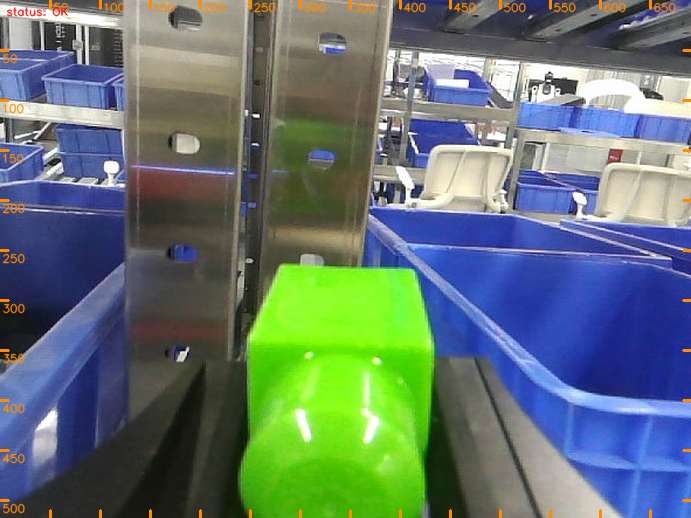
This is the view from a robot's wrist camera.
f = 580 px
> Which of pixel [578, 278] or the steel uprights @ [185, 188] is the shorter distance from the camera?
the steel uprights @ [185, 188]
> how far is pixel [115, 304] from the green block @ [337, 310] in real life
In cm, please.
approximately 22.5 cm
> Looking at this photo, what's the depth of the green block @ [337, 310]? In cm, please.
approximately 10.7 cm
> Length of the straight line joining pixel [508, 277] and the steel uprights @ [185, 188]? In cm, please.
approximately 50.9 cm
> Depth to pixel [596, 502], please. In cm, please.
approximately 7.6 cm
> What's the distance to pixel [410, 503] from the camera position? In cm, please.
approximately 9.1 cm
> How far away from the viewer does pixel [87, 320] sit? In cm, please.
approximately 27.0 cm
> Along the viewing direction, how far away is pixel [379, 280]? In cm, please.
approximately 11.9 cm
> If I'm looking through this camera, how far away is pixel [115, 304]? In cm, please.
approximately 29.9 cm
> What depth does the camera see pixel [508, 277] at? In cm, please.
approximately 67.6 cm
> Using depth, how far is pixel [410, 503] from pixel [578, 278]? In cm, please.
approximately 64.8 cm
